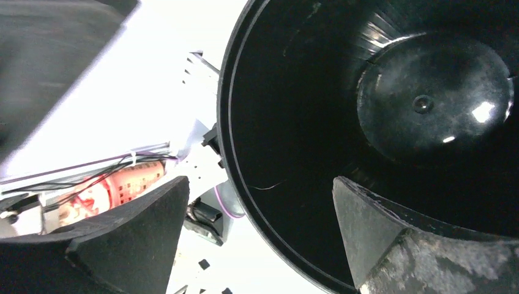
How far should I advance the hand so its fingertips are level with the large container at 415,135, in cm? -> About 15.7 centimetres along the axis.
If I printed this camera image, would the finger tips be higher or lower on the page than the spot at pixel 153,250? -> In the camera image, the finger tips appear higher than the spot at pixel 153,250.
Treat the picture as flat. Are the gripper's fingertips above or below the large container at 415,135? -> In the picture, the gripper's fingertips are below the large container at 415,135.
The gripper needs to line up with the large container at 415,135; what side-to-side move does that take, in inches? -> It comes to 8.0 inches right.
